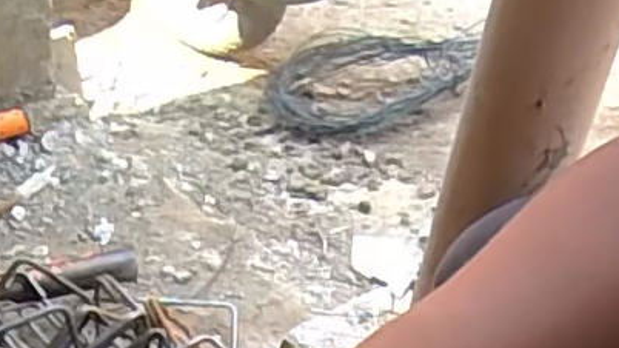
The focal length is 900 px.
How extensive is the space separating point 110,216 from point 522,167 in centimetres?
62.0

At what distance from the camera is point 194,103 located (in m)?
1.362

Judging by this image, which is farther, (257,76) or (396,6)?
(396,6)

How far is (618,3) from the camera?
1.288 ft

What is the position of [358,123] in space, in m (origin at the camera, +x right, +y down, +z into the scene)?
(0.072, -0.075, 1.345)

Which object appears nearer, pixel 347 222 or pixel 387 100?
pixel 347 222

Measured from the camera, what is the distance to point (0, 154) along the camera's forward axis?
1016 mm

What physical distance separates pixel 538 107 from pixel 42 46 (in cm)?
75.7

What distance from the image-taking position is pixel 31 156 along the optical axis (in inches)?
40.11

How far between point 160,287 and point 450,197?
1.612 ft

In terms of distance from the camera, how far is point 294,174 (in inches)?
47.80

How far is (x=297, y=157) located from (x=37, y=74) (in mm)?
377

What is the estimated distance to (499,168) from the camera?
43.7 cm

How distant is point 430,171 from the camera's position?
50.05 inches

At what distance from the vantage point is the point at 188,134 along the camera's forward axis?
4.127 ft

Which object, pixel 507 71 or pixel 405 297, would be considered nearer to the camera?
pixel 507 71

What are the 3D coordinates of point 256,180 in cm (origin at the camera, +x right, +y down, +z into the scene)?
(-7.0, 0.9, 117.9)

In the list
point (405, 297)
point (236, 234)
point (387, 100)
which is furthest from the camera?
point (387, 100)

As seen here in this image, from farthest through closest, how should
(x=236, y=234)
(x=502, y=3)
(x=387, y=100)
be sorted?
(x=387, y=100) > (x=236, y=234) > (x=502, y=3)

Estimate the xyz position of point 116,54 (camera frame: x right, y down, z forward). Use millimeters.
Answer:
(-308, -190, 1422)

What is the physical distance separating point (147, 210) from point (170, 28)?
1.798 ft

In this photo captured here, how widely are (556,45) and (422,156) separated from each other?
2.916 ft

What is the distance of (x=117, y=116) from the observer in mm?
1311
